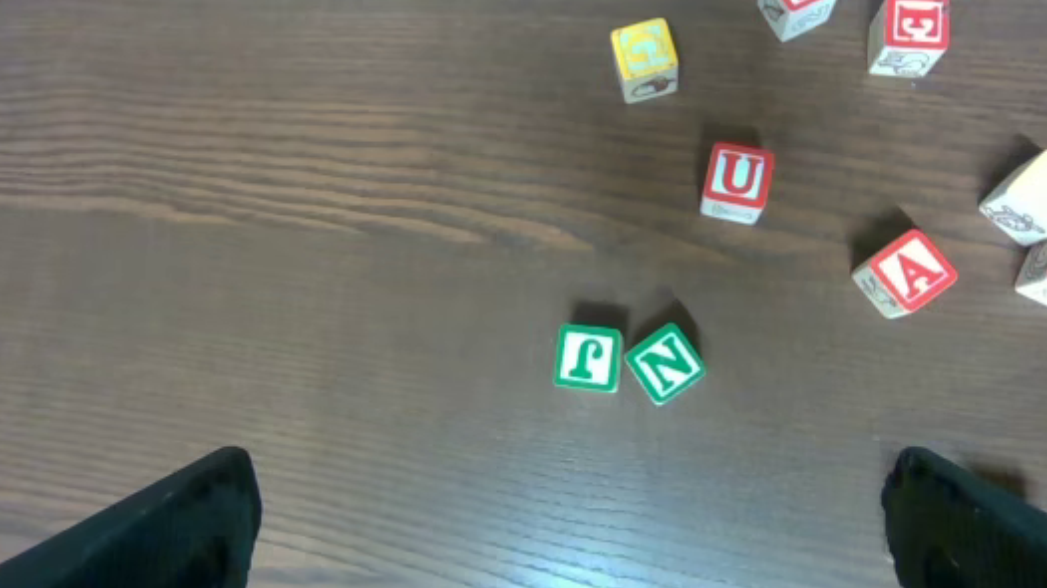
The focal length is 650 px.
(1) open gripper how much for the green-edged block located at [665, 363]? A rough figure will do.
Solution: Maybe 3 cm.
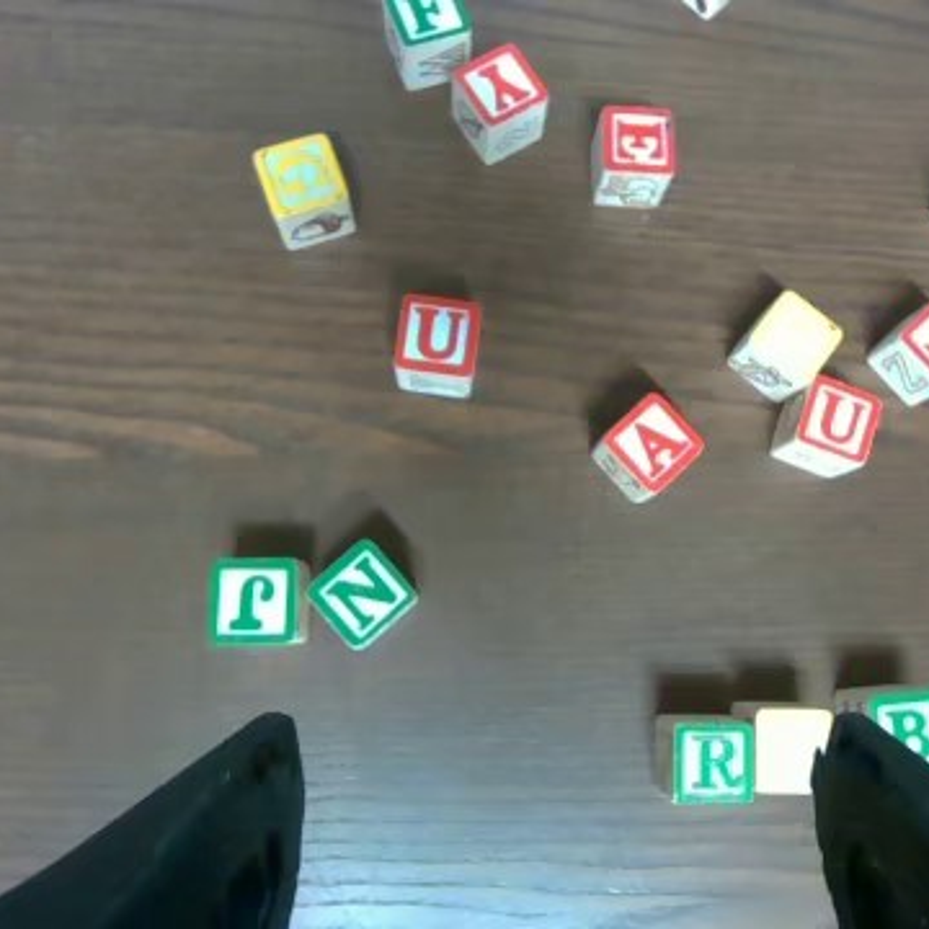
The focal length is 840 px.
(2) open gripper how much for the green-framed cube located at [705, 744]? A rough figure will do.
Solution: Maybe 4 cm.
